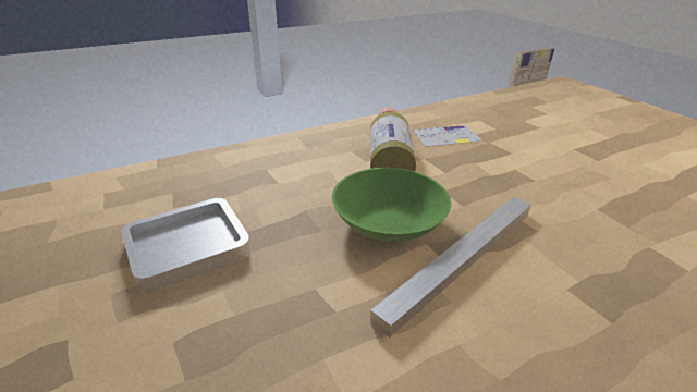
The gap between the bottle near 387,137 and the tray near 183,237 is 16 cm.
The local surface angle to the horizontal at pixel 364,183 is 55 deg.
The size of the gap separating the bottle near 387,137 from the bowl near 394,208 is 1 cm.
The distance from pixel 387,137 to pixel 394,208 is 9 cm.
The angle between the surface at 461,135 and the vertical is 90 deg.
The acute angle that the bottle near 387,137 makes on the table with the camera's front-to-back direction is 2 deg.
